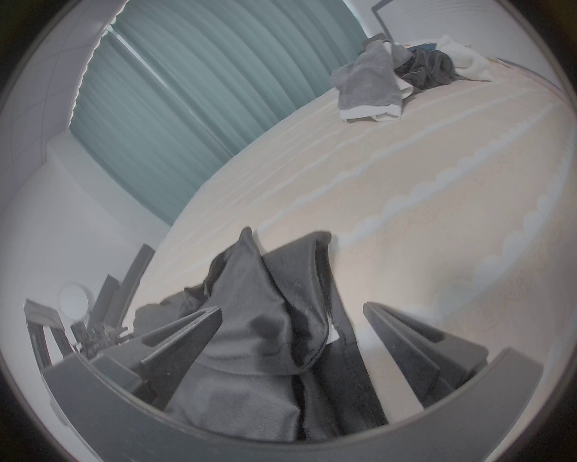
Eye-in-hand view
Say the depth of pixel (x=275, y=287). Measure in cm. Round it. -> Approx. 13 centimetres
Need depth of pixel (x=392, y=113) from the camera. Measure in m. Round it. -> Approx. 0.18 metres
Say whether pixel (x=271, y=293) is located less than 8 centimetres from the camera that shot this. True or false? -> False
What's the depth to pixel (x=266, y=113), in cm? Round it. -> Approx. 116 centimetres
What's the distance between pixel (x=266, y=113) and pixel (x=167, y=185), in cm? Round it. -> Approx. 150 centimetres
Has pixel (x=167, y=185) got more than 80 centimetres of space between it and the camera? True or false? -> True
